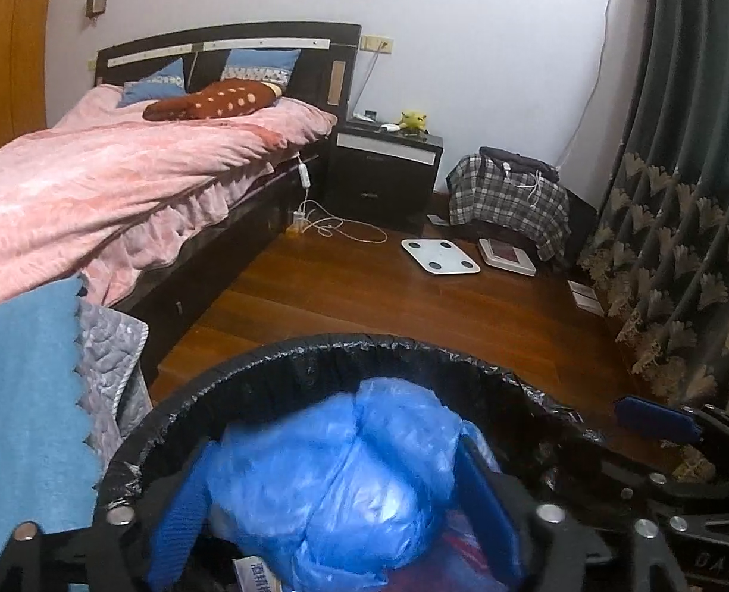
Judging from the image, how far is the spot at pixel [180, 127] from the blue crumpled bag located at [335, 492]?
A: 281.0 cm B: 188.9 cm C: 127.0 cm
C
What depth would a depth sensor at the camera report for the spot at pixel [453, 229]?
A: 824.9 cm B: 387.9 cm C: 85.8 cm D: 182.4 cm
D
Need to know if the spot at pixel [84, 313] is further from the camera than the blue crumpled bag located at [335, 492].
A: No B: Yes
B
